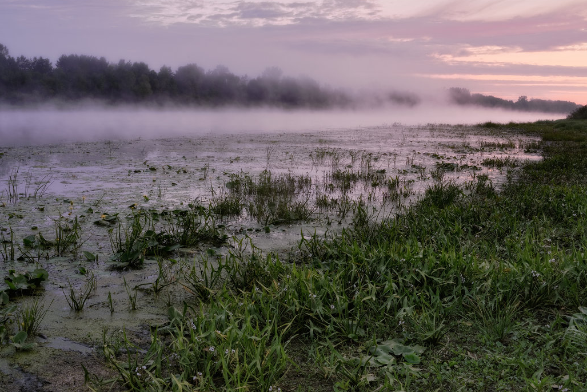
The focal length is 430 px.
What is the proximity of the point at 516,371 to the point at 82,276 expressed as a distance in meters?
4.20

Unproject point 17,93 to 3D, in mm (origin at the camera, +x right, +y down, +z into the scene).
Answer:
(-39815, -14746, 60768)

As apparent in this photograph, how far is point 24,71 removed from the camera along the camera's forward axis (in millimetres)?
62568

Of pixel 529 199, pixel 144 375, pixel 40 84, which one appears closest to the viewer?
pixel 144 375

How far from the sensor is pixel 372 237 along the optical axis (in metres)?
5.69

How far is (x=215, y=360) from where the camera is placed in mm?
3070

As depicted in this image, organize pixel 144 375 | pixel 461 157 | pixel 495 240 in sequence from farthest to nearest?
pixel 461 157 > pixel 495 240 > pixel 144 375

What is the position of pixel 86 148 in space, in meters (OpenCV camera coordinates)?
(-7.56, -1.73, 15.45)

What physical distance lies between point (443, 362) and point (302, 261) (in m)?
2.26

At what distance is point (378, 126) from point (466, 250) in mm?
32083

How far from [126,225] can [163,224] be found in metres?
0.57

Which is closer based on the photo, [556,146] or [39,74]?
[556,146]

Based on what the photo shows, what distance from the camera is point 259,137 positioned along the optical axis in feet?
75.4

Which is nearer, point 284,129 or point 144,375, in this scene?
point 144,375

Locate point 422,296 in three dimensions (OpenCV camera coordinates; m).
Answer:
(1.13, 0.88, 3.77)

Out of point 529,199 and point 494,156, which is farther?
point 494,156

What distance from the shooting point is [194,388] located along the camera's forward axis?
9.14 ft

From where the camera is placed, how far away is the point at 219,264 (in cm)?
461

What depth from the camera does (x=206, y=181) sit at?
32.9ft

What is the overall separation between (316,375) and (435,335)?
985mm

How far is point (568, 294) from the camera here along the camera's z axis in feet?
12.3

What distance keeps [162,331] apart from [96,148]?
13720 mm

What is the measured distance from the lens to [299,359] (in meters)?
3.21
